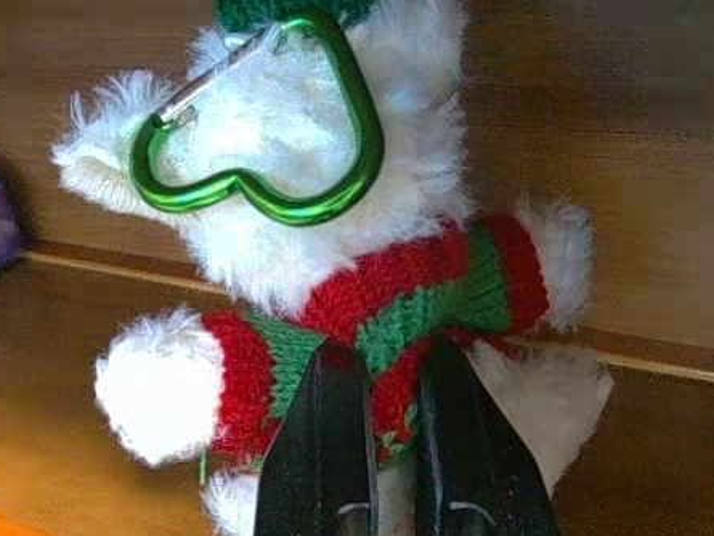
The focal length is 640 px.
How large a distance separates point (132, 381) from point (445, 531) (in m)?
0.056

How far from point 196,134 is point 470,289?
0.056 meters

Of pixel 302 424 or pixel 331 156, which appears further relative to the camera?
pixel 331 156

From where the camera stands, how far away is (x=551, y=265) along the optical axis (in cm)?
13.4

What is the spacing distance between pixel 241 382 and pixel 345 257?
0.026m

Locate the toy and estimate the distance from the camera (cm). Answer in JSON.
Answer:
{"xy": [323, 244], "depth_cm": 10.1}

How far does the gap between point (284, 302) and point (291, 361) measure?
10 millimetres

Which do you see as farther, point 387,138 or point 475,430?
point 387,138

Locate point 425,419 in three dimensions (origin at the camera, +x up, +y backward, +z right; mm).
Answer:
(-21, -86, 9)

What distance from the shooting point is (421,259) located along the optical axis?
0.103 metres

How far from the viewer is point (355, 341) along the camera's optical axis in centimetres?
10.2

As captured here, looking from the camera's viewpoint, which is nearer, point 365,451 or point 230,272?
point 365,451

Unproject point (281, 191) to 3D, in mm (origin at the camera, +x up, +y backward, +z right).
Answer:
(13, -108, -13)

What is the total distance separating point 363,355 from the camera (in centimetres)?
10.0

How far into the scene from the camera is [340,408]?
0.088 m

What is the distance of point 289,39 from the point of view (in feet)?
0.343

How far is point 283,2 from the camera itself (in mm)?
103

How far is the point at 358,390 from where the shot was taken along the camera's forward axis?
0.091 metres
